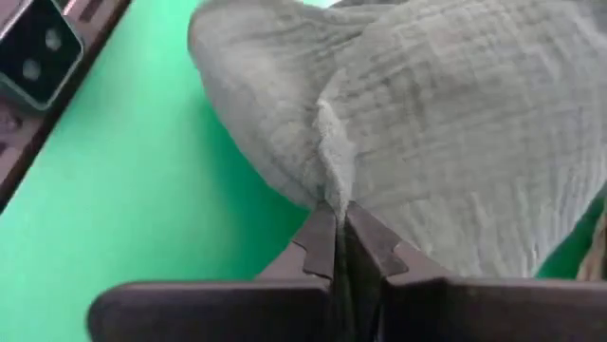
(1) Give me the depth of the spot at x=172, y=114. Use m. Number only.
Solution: 0.190
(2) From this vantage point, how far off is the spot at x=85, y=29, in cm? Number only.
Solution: 17.8
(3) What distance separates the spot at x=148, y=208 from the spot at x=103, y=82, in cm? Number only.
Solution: 8.0
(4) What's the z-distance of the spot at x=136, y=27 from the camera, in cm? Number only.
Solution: 19.5
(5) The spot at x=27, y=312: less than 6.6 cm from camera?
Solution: No
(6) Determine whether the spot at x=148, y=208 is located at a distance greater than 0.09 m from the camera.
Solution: Yes
